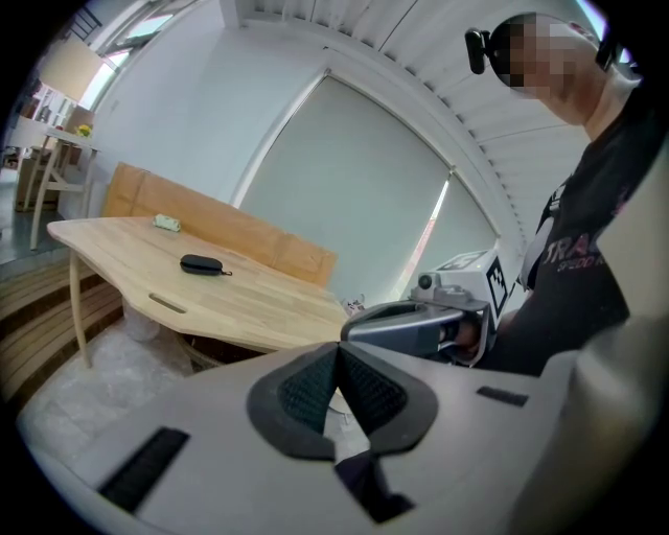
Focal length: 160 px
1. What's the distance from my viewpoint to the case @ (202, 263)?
About 467 millimeters.
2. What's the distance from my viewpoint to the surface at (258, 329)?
About 391 millimeters.
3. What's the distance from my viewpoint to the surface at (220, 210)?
About 817 millimeters.
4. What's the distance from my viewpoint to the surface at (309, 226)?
About 1175 millimeters.
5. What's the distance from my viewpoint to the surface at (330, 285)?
About 1332 millimeters.
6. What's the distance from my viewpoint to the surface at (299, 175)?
About 1066 millimeters.
